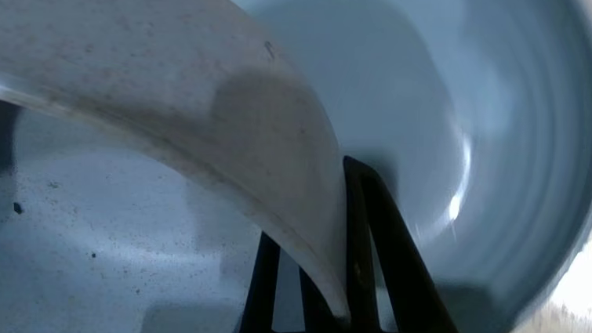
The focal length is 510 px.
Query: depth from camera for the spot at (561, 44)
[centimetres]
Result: About 19.3 cm
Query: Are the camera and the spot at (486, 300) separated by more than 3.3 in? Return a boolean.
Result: True
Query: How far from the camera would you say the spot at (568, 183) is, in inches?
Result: About 7.3 in
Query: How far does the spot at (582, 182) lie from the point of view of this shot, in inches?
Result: About 7.1 in
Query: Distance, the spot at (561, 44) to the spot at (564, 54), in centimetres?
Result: About 0.4 cm
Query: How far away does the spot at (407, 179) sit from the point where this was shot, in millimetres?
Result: About 213 mm
